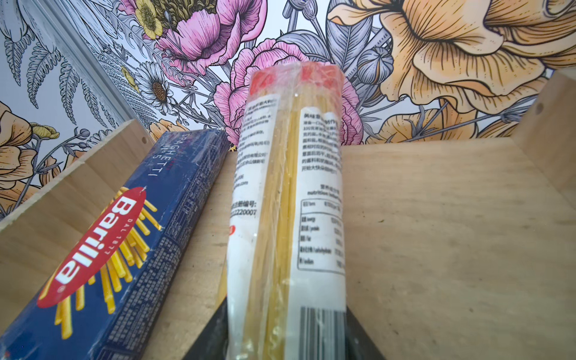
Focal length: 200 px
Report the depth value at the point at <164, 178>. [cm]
About 16.9 centimeters.
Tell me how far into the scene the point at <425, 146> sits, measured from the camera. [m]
About 0.184 meters.
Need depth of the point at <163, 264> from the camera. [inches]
About 5.2 inches.
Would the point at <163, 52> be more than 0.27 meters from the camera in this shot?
Yep.
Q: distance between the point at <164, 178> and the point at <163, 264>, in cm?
About 6.8 centimeters.
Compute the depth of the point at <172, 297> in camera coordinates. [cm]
About 13.9 centimeters.
